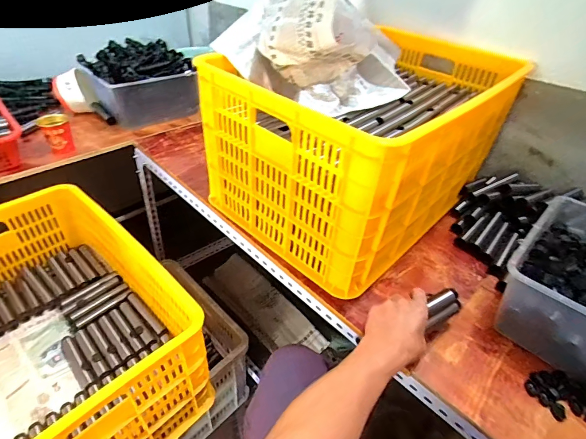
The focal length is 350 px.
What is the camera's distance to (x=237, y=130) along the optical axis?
617mm

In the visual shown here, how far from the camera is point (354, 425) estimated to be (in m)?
0.35

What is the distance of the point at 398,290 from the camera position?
0.65 m

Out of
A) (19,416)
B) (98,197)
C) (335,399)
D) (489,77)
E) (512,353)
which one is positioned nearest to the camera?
(335,399)

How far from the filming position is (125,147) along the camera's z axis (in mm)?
995

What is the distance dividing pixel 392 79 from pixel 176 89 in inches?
25.33

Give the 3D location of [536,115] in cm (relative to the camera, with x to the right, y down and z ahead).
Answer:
(56.5, -24.2, 81.6)

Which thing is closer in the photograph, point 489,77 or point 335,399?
point 335,399

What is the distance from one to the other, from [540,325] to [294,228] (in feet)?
1.34

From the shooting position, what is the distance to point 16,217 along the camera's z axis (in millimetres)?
835

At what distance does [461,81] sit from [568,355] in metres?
0.62

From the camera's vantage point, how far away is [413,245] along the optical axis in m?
0.73

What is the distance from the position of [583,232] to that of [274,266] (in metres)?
0.59

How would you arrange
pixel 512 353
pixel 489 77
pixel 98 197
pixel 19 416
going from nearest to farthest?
pixel 512 353, pixel 19 416, pixel 489 77, pixel 98 197

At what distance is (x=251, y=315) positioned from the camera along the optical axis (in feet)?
4.29

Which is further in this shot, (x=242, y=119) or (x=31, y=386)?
(x=31, y=386)

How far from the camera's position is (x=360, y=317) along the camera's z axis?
59.5 cm

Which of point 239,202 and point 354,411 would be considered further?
point 239,202

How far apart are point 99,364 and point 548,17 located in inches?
44.15

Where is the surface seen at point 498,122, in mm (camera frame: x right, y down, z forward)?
(448, -213, 769)

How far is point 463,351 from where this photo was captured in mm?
561

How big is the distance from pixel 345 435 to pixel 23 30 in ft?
4.88

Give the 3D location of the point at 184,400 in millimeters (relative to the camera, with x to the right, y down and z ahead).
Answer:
(-219, 366, 710)
